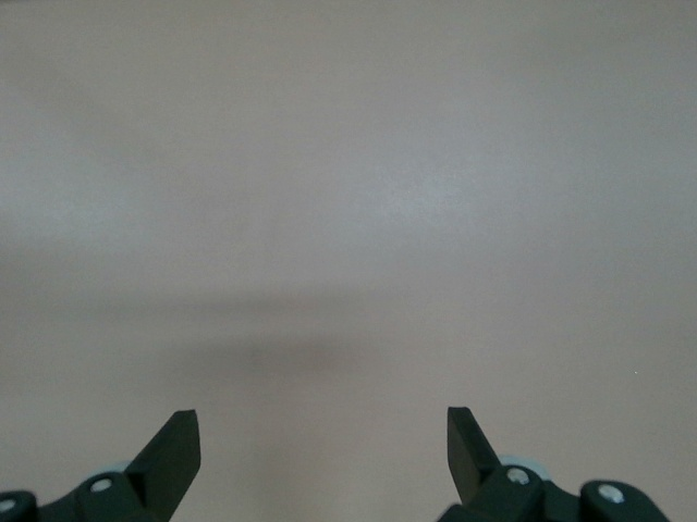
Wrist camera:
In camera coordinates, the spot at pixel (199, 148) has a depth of 62 centimeters.
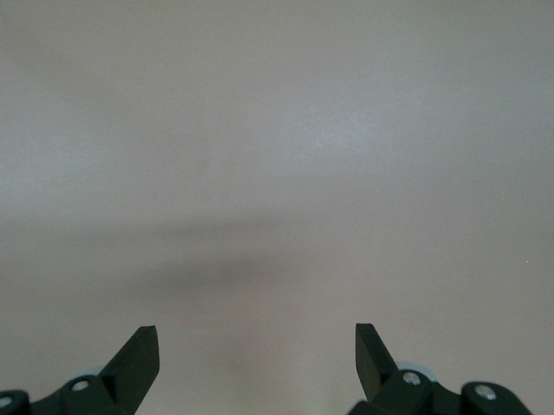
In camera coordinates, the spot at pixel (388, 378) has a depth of 11 centimeters.
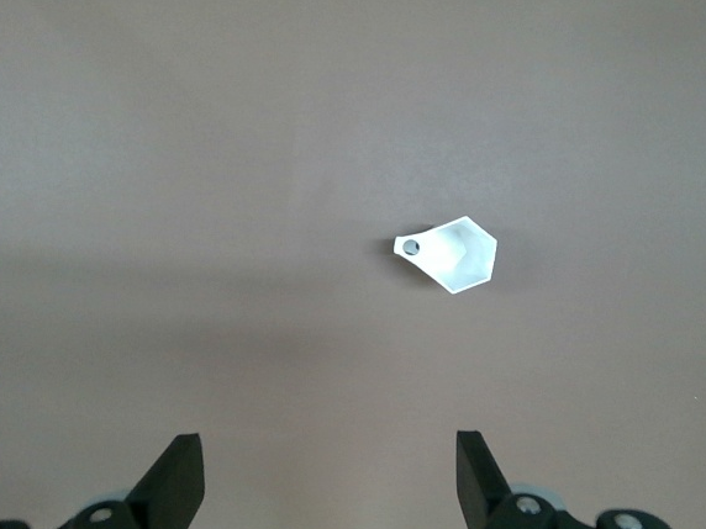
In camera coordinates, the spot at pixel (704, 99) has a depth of 60 centimeters.
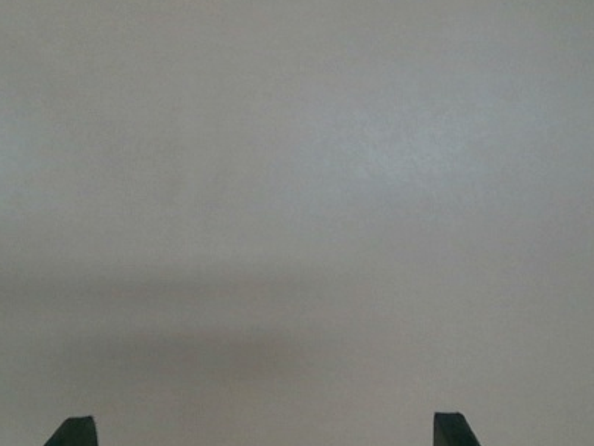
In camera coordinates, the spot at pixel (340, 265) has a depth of 63 centimeters.
